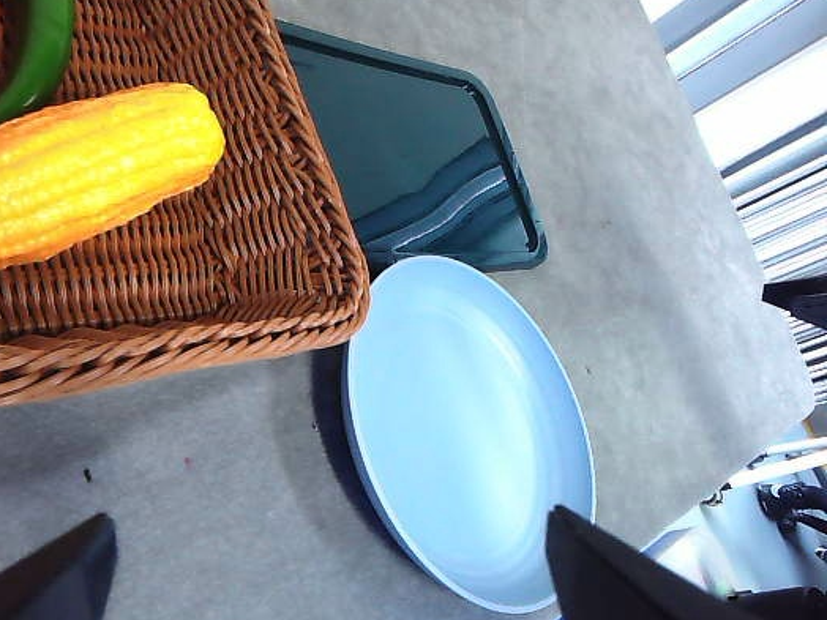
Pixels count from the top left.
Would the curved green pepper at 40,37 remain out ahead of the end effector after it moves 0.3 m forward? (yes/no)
no
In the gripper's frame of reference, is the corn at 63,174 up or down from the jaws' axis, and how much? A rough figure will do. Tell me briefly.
Shift 4 cm up.
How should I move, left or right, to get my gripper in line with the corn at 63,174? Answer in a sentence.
Relative to my fingers, the corn at 63,174 is on my left.
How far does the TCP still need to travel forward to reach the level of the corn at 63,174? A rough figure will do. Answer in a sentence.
Measured along the approach axis, the fingertips are short of the corn at 63,174 by 15 cm.
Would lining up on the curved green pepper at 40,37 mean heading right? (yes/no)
no
